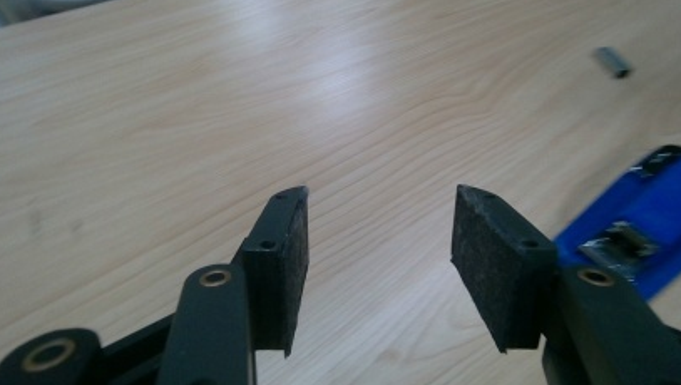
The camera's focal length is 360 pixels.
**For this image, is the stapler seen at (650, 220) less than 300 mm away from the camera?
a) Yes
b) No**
a

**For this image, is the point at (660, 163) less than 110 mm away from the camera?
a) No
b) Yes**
a

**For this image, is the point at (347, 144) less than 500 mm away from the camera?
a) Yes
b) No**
a

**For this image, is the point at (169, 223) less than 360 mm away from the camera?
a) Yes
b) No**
a

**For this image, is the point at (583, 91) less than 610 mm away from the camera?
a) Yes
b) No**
a

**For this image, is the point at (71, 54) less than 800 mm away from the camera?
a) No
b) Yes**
b

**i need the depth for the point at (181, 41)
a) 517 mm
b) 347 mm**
b

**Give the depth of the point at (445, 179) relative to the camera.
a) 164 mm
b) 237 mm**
b

